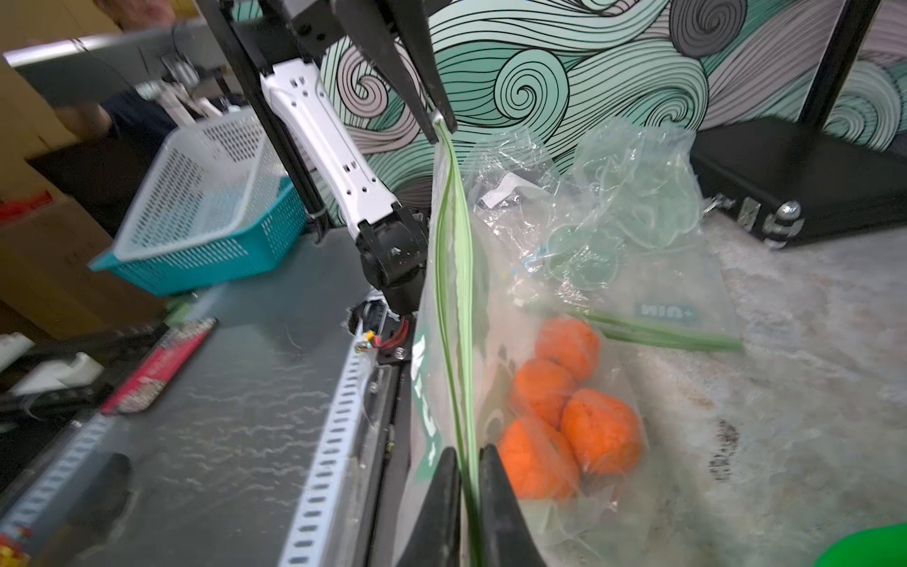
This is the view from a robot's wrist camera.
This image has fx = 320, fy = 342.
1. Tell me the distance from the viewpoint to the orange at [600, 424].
28.6 cm
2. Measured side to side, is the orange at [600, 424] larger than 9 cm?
No
